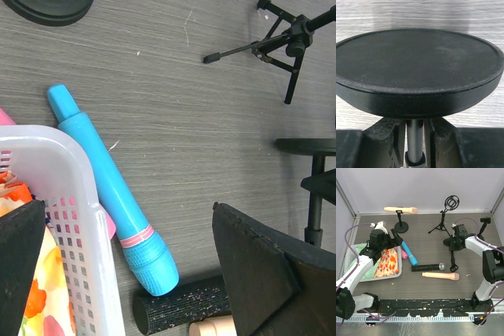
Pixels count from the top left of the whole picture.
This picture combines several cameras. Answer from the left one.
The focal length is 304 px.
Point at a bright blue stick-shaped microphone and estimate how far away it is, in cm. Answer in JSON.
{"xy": [109, 189], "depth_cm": 29.5}
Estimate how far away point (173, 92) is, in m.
0.382
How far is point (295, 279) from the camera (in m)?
0.074
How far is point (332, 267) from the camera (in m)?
0.065
